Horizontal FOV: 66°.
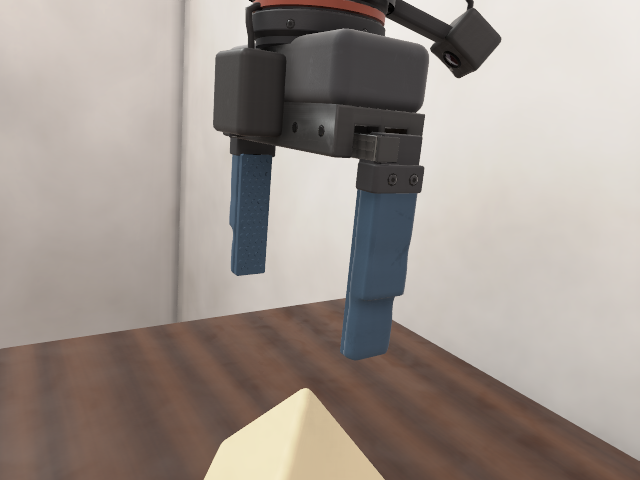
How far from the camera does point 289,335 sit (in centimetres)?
49.8

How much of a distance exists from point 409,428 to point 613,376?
0.278 metres

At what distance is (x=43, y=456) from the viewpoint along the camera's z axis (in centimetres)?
30.1

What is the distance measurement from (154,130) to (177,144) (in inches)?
3.28

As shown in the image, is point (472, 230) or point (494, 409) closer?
point (494, 409)

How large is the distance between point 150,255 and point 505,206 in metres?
1.307

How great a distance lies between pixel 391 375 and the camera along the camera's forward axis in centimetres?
43.8

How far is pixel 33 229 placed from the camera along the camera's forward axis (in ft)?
4.725

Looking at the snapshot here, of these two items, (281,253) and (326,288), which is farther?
(281,253)

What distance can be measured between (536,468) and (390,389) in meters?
0.122

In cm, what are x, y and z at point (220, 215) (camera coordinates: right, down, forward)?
(-27.3, -6.7, 136.8)

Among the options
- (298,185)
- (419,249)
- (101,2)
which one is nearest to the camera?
(419,249)

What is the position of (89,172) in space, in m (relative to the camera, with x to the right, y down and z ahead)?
(-0.687, -0.201, 1.483)

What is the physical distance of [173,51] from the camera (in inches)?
60.11

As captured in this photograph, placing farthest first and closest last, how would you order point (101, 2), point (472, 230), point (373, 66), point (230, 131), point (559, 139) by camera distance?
point (101, 2)
point (472, 230)
point (559, 139)
point (230, 131)
point (373, 66)

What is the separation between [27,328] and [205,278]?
0.557 m

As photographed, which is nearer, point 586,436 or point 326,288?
point 586,436

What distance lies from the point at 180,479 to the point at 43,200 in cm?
137.2

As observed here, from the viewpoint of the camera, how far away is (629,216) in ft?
1.605

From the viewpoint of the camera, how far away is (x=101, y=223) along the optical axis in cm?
153.8

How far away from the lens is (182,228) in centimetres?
165.0

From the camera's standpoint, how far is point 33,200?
1422mm

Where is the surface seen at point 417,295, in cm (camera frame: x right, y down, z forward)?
(14.5, 8.3, 74.3)
